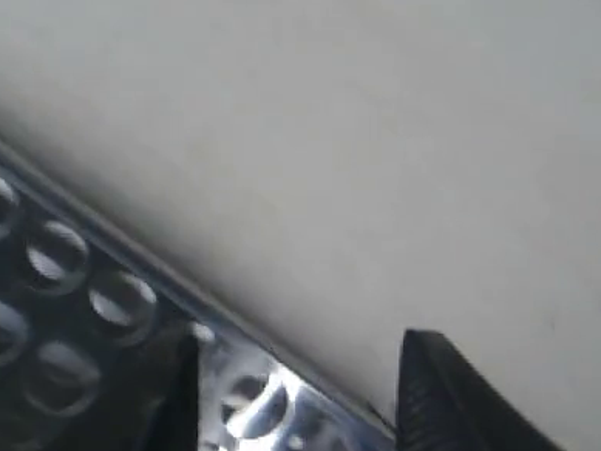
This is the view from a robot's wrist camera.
**Question:** The spot at column 458, row 312 or the spot at column 462, row 366: which one is farther away from the camera? Tell me briefly.
**Answer:** the spot at column 458, row 312

**Question:** Give me the depth of the spot at column 425, row 79. Give it in centimeters. No need to be exact. Tell me briefly.
**Answer:** The depth is 34 cm.

**Question:** Which has more distance from the camera: the spot at column 550, row 314 or the spot at column 442, row 440? Tell me briefly.
**Answer:** The more distant is the spot at column 550, row 314.

**Question:** What distance separates the spot at column 289, row 374 from the camera, in centimeters? No need to be exact. Tell me briefly.
**Answer:** Its depth is about 24 cm.

**Question:** Estimate how far from the lens the spot at column 285, row 388 is. Give it in centimeters. No need to be exact. Tell me briefly.
**Answer:** 24 cm.

**Question:** Determine the distance from the spot at column 442, row 440 to the spot at column 550, row 314. Give it in centimeters. No need to be exact. Tell me briefly.
**Answer:** Roughly 27 cm in a straight line.

